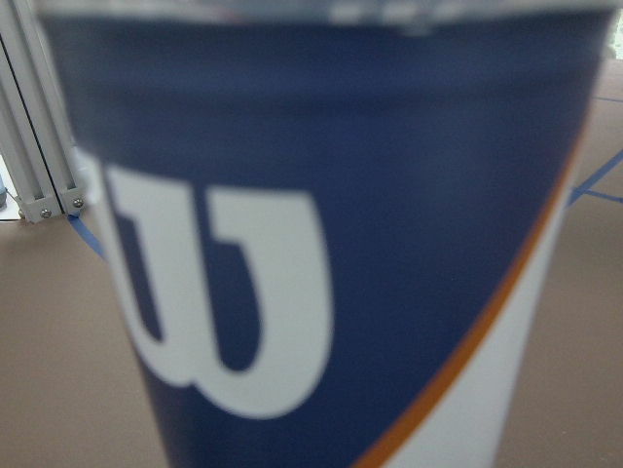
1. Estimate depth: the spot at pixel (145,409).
About 26.0 centimetres.
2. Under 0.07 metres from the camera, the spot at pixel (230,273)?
no
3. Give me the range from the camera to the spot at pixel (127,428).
It's about 25.0 centimetres away.
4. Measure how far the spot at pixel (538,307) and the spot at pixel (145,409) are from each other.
About 26.5 centimetres apart.
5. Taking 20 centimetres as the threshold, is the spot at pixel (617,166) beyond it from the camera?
yes
